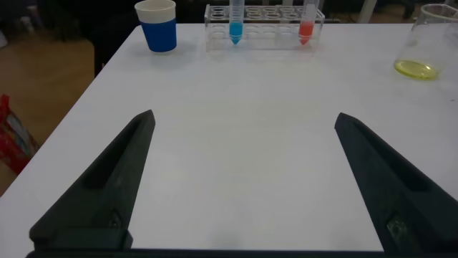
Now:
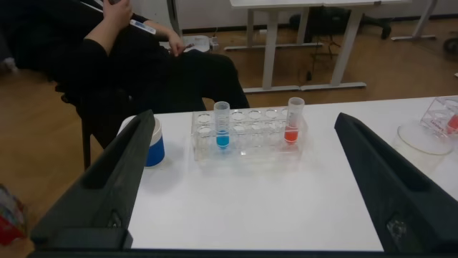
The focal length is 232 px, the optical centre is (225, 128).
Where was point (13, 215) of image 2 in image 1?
[26, 145]
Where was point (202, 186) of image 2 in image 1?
[213, 67]
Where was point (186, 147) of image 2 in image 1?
[198, 43]
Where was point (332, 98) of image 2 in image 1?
hidden
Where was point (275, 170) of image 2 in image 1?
[287, 61]
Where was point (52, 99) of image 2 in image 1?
[65, 55]
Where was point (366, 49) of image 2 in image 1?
hidden
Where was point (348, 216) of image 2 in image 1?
[361, 93]
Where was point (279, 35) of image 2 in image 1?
hidden
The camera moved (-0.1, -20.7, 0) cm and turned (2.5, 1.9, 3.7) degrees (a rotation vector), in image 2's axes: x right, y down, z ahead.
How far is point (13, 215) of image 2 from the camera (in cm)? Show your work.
Match in image 1: (26, 145)
Lens distortion: small
Corrected for the turn = (26, 145) rotated by (-2.5, -1.9, -3.7) degrees = (13, 169)
Disparity in y = 169 − 215 = -46 px
Pixels from centre = 169 − 128 = 41 px
Depth = (focal length × move down − pixels from centre × move ahead) / disparity = (232 × (-20.7) − 41 × 0) / (-46) = (-4802.4 − 0) / (-46) = -4802.4 / (-46) = 104.4 cm
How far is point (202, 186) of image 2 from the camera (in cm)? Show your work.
Match in image 1: (213, 67)
Lens distortion: small
Corrected for the turn = (213, 67) rotated by (-2.5, -1.9, -3.7) degrees = (202, 79)
Disparity in y = 79 − 186 = -107 px
Pixels from centre = 79 − 128 = -49 px
Depth = (focal length × move down − pixels from centre × move ahead) / disparity = (232 × (-20.7) − (-49) × 0) / (-107) = (-4802.4 − 0) / (-107) = -4802.4 / (-107) = 44.9 cm
